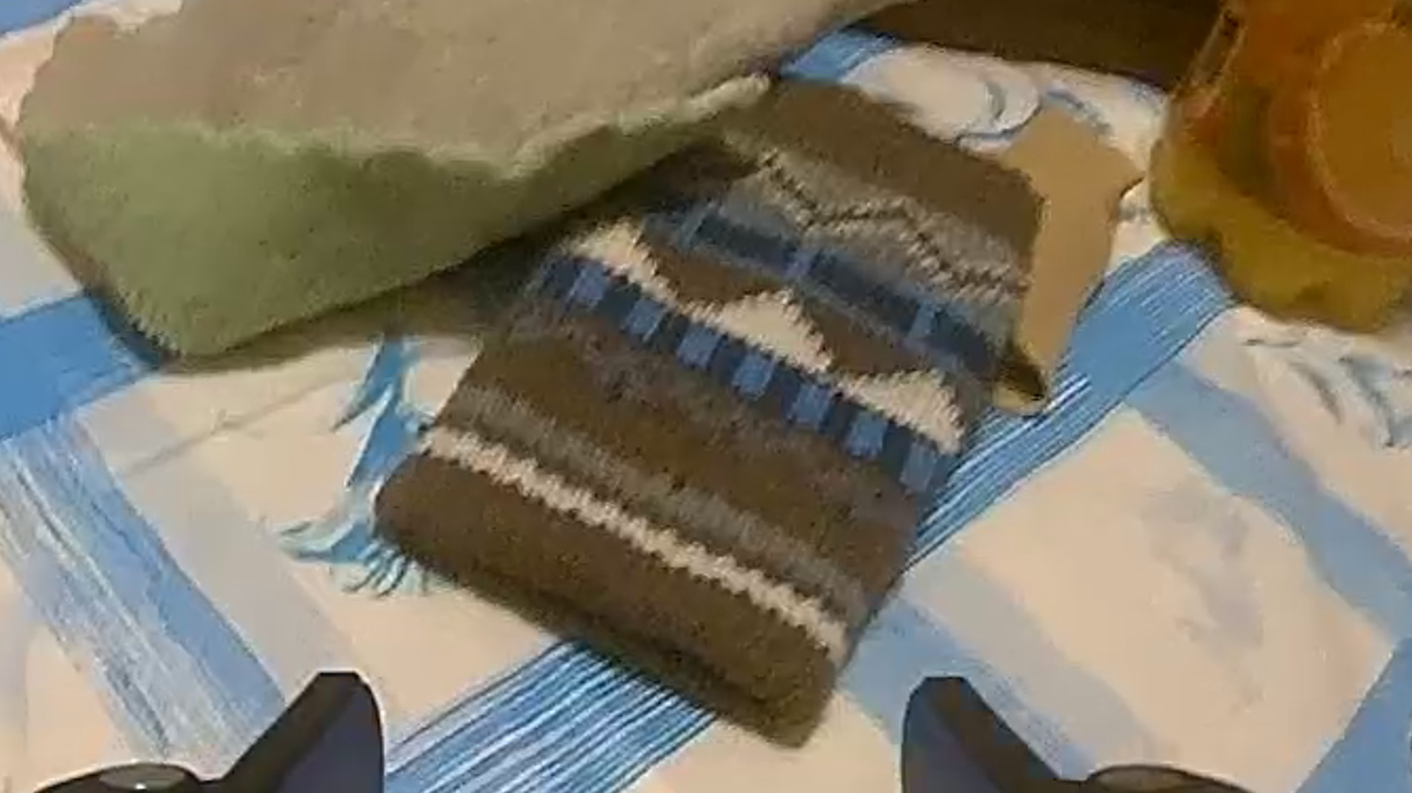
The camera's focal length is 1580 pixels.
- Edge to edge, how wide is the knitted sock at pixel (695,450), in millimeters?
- 90 millimeters
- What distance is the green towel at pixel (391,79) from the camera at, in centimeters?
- 31.5 centimeters
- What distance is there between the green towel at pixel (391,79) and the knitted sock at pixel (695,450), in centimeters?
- 9.7 centimeters
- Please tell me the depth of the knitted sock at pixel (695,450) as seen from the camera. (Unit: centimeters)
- 29.5 centimeters
